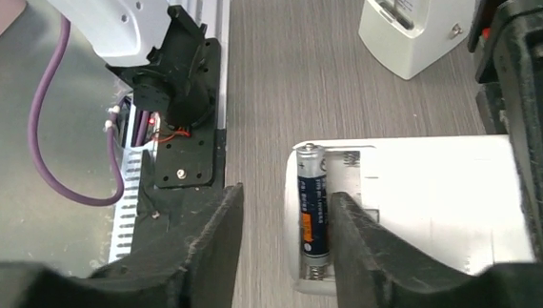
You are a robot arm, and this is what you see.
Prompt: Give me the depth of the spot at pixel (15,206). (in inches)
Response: 20.2 inches.

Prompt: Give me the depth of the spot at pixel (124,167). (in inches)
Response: 19.8 inches.

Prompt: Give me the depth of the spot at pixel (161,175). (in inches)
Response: 18.7 inches.

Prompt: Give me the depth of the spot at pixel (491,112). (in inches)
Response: 5.6 inches.

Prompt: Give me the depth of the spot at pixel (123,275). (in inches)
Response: 2.9 inches.

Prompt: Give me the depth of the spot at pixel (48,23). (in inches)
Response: 24.6 inches.

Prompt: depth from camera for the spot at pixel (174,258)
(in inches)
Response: 3.3 inches.

